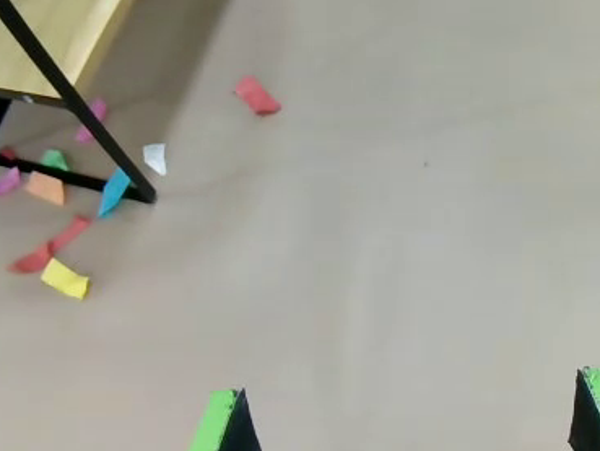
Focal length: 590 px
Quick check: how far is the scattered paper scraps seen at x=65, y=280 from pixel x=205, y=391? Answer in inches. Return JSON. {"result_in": 6.0}
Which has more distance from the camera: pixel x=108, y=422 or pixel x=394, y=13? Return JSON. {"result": "pixel x=394, y=13"}
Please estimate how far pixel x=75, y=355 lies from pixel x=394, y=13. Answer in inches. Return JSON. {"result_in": 16.4}
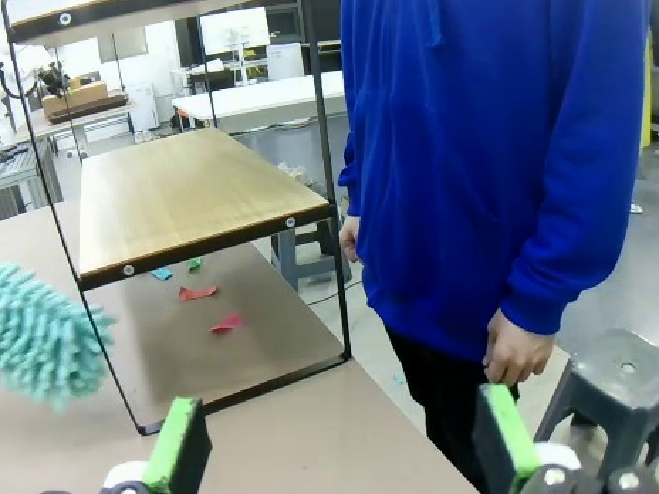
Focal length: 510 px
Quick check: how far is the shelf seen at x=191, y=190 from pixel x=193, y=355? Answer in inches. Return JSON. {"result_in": 6.7}
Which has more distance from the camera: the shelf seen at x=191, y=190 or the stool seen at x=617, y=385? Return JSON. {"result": "stool"}
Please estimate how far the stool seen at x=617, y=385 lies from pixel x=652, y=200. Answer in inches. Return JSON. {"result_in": 88.1}
